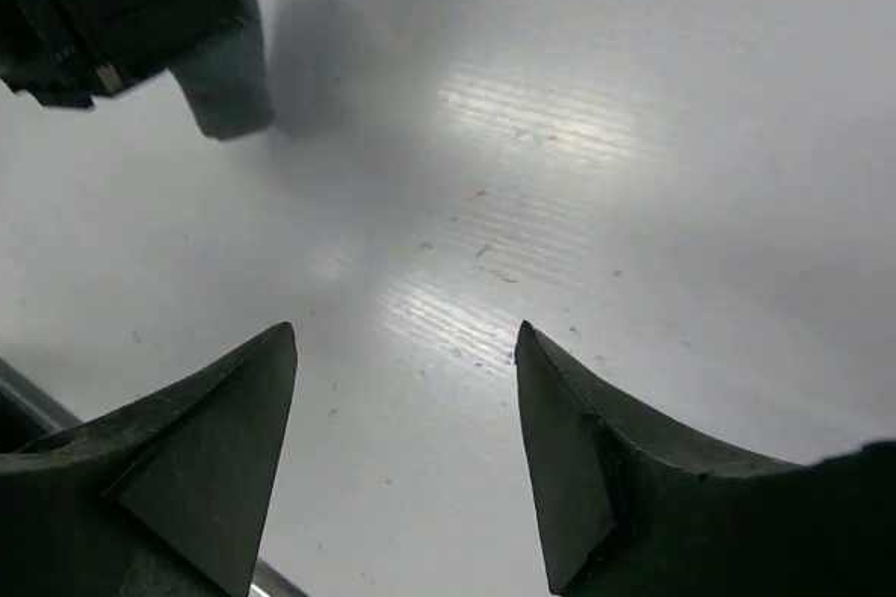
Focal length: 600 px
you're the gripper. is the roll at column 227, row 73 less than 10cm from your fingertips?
No.

